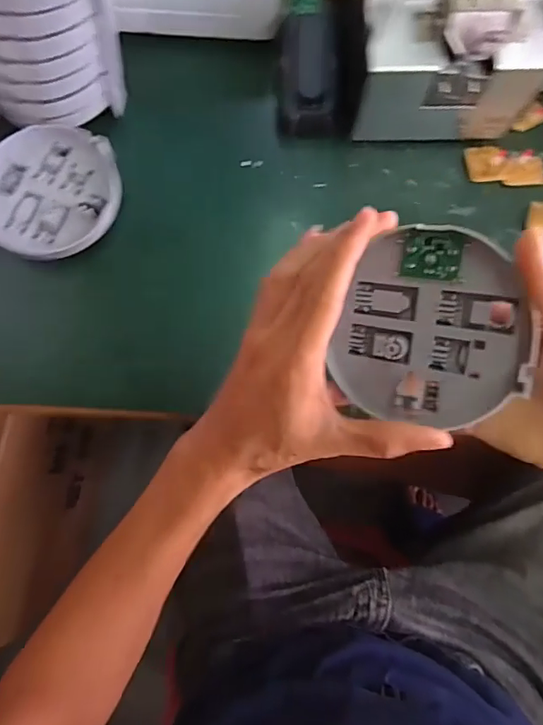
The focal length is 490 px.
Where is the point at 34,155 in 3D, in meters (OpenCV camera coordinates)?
(-0.189, -0.164, 0.372)

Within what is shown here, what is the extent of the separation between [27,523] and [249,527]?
14.69 inches

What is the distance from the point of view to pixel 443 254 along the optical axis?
0.820ft

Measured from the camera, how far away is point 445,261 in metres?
0.250

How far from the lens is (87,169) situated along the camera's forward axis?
1.202 feet

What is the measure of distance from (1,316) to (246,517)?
0.307 m

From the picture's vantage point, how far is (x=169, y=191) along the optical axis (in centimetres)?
50.9

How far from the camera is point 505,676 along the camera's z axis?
1.592 ft

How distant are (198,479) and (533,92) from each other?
35.5 centimetres

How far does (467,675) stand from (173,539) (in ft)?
1.130

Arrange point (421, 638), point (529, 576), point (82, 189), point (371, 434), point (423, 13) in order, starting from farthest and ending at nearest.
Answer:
point (529, 576) → point (421, 638) → point (82, 189) → point (423, 13) → point (371, 434)

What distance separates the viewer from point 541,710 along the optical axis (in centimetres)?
49.1

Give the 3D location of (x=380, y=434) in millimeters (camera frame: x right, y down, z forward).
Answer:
(56, 37, 262)

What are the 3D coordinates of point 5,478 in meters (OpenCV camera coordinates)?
(-0.337, 0.147, 0.604)

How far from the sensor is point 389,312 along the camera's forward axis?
273 mm

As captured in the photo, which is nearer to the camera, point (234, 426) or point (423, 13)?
point (234, 426)

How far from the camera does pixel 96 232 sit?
356mm

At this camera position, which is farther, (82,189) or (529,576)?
(529,576)

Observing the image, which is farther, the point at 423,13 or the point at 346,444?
the point at 423,13

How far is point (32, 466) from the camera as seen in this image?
2.210ft

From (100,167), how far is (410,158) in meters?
0.248

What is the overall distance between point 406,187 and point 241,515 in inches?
13.91

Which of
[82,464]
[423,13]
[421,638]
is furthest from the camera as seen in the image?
[82,464]
